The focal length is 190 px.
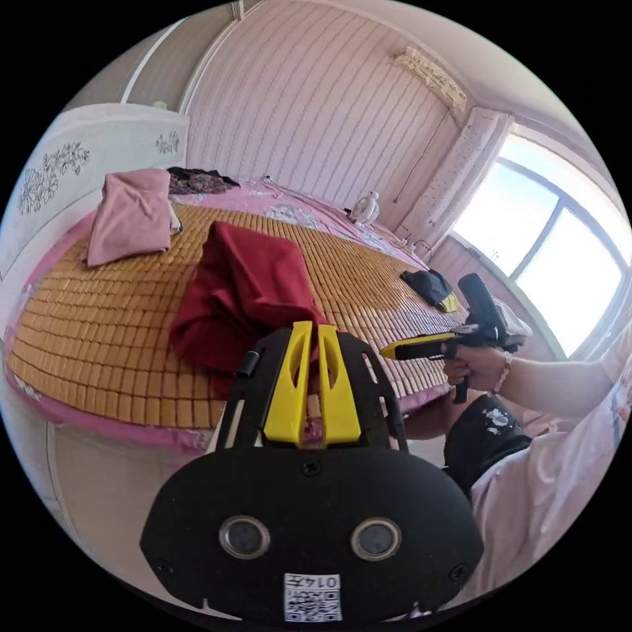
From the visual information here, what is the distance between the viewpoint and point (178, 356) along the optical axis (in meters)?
0.239

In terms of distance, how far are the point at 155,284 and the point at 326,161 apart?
1960 millimetres

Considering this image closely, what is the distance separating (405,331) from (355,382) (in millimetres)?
531

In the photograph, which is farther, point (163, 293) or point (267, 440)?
point (163, 293)

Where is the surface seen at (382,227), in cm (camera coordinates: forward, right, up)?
(180.2, 71.3, 104.5)

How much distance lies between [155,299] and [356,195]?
2.183m

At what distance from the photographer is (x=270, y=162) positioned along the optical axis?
1350mm

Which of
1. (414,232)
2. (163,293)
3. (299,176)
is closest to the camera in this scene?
(163,293)

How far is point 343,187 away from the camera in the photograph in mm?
1693

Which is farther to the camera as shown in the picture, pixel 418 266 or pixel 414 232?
pixel 414 232

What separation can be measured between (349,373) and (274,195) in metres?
1.492

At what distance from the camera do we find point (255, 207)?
2.747 ft

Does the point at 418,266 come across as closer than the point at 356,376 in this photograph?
No

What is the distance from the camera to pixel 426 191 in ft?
5.734

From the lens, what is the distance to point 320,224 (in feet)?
3.264

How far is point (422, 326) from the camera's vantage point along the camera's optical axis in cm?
62.2

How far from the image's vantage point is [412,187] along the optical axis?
1744 millimetres

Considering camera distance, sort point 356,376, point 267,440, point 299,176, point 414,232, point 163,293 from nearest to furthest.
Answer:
point 267,440
point 356,376
point 163,293
point 299,176
point 414,232

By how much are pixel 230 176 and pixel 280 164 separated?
50.5cm

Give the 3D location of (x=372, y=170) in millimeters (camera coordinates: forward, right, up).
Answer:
(1544, 589, 1649)

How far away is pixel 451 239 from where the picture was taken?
5.362 feet

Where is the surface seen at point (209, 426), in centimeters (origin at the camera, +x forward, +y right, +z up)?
(20.0, -14.6, -14.0)
